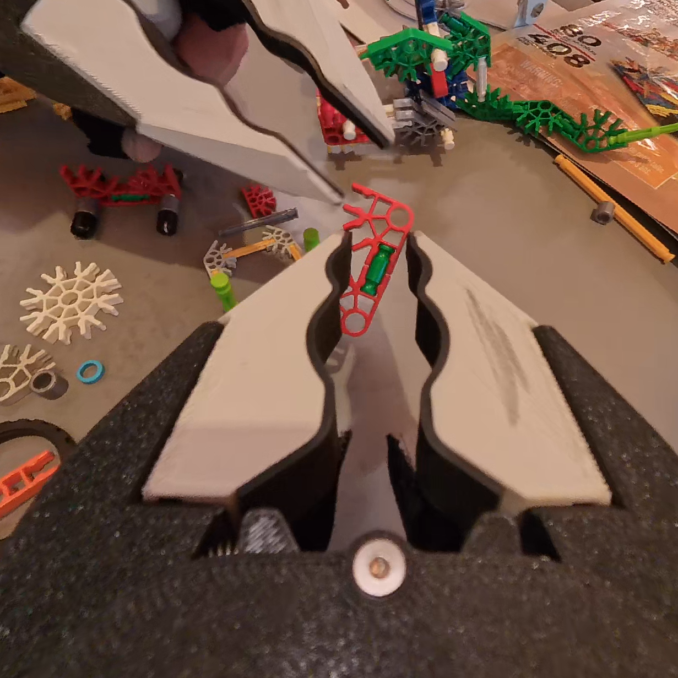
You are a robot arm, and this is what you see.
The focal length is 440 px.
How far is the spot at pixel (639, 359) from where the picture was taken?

It's 7.8 in away.

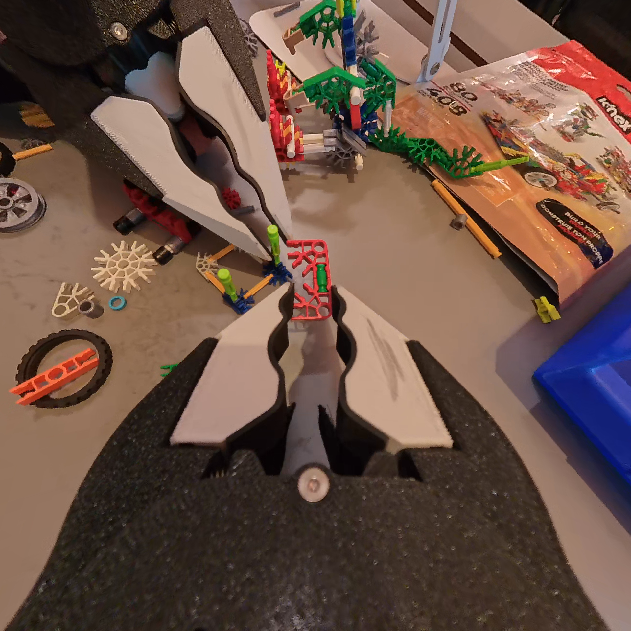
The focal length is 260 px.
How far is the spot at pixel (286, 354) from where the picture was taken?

It's 6.9 in away.

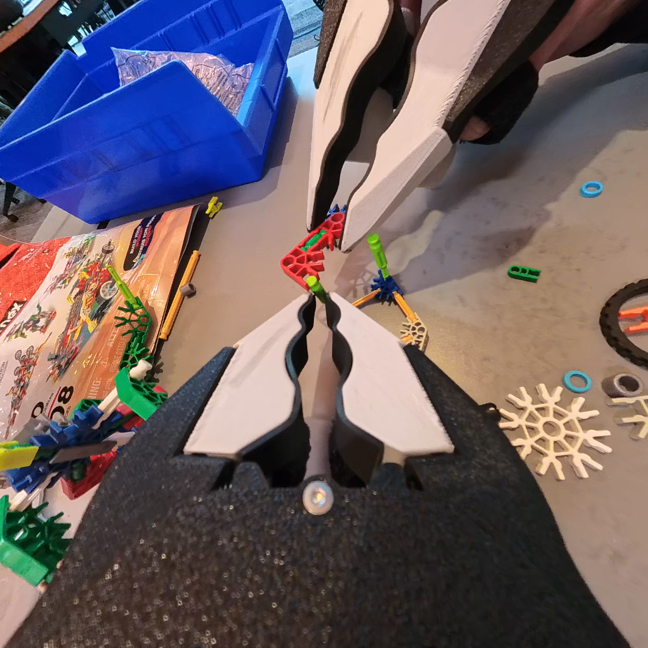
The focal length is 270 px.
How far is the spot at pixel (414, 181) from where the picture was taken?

It's 4.6 in away.

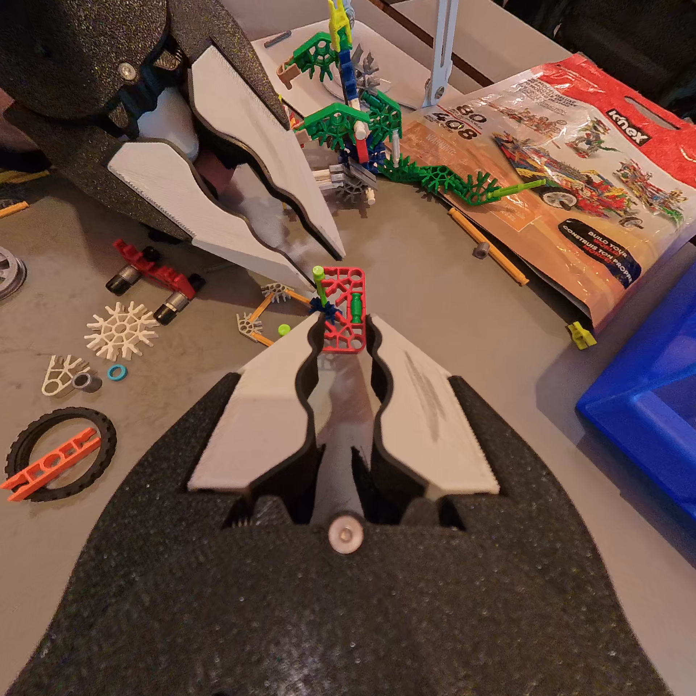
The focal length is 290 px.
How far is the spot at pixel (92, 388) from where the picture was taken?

It's 6.4 in away.

